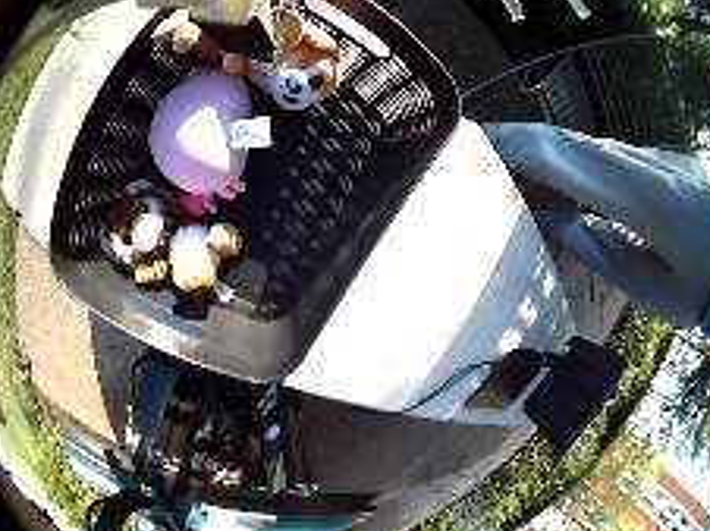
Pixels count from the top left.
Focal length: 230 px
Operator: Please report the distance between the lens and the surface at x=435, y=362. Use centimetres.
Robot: 50.6
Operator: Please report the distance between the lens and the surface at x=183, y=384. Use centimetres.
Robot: 34.5
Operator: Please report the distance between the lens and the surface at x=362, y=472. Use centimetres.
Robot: 145.8
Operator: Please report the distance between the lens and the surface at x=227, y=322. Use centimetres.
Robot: 27.1
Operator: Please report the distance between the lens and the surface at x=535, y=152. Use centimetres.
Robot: 44.2
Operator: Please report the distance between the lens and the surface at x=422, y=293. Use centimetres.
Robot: 42.5
